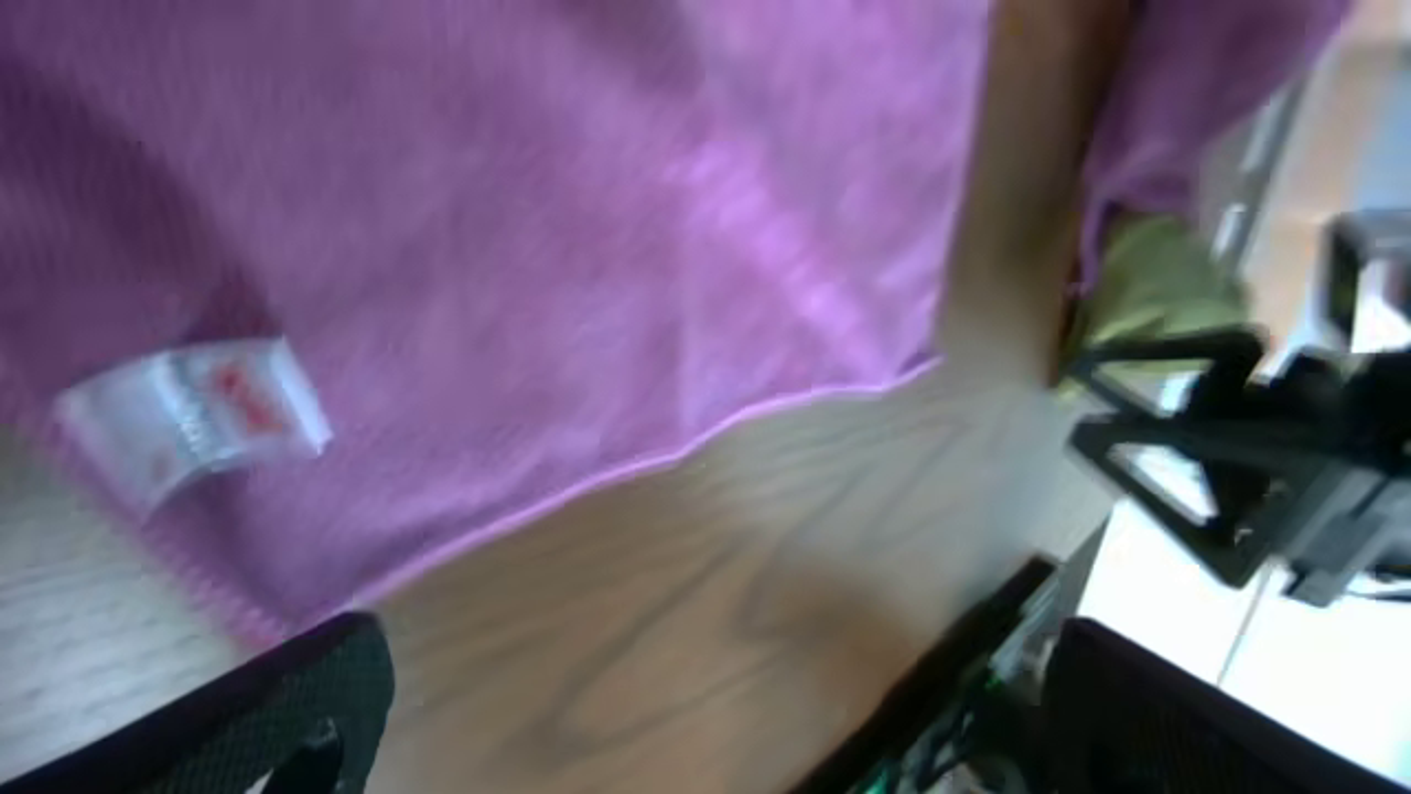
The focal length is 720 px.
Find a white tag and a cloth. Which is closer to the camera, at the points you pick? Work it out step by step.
White tag: at (203, 409), depth ≈ 11.8 cm
Cloth: at (576, 212), depth ≈ 16.5 cm
Compare the depths: 11.8 < 16.5
Answer: white tag
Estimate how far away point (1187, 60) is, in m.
0.366
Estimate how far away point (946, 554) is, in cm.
46.4
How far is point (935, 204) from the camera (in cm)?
28.2
